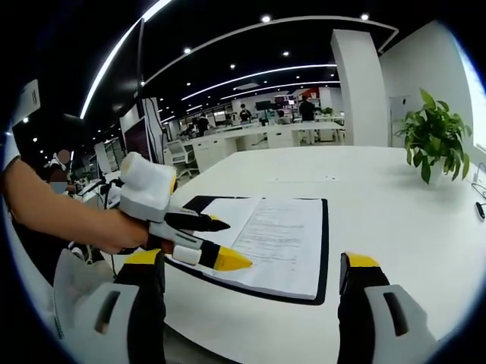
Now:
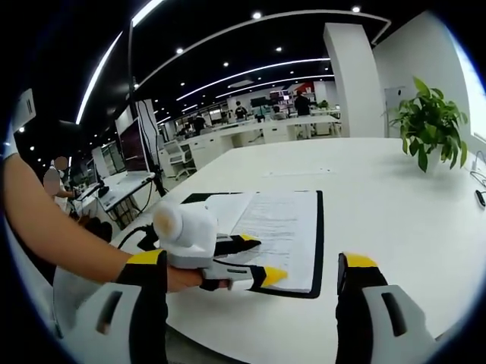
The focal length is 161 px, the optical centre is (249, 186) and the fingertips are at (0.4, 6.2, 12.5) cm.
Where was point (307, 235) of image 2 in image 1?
[312, 242]
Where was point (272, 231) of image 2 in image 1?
[279, 237]
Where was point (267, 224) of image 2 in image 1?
[274, 230]
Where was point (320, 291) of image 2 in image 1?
[325, 298]
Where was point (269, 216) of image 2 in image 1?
[276, 222]
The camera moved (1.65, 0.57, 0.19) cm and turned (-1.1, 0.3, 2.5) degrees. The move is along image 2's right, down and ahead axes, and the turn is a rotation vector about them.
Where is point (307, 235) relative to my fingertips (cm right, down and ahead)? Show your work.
Match in image 1: (312, 242)
Lens distortion: small
With the camera's turn undone = (312, 242) rotated by (1.1, -0.3, -2.5) degrees = (313, 236)
Shift in x = 313 − 307 = 6 px, too small to triangulate
Depth by eye ≈ 28.7 cm
Right of the camera ≈ 11.3 cm
Down from the camera ≈ 9.6 cm
From the fingertips = (right, down, depth) − fingertips = (11.3, 9.6, 28.7) − (0.4, 6.2, 12.5) = (10.9, 3.4, 16.2) cm
Between the fingers? no
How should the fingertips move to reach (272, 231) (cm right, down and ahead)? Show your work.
Match in image 1: (279, 237)
Lens distortion: small
With the camera's turn undone = (279, 237) rotated by (1.1, -0.3, -2.5) degrees = (280, 232)
Shift in x = 280 − 272 = 8 px, too small to triangulate
Depth by eye ≈ 32.2 cm
Right of the camera ≈ 4.8 cm
Down from the camera ≈ 9.5 cm
From the fingertips = (right, down, depth) − fingertips = (4.8, 9.5, 32.2) − (0.4, 6.2, 12.5) = (4.4, 3.3, 19.7) cm
Between the fingers? no
